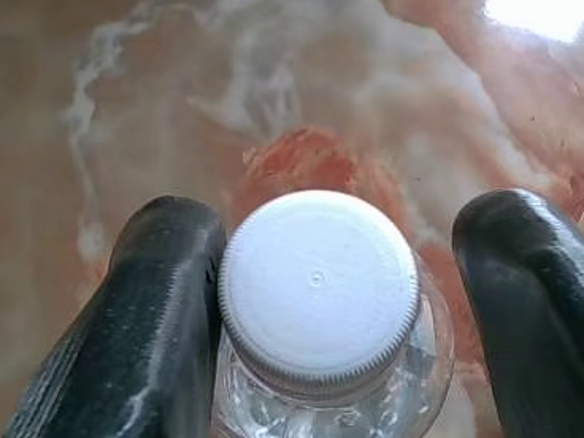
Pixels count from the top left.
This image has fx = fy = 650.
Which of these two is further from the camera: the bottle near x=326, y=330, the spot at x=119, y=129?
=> the spot at x=119, y=129
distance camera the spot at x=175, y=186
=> about 0.247m
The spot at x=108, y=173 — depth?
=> about 0.251m
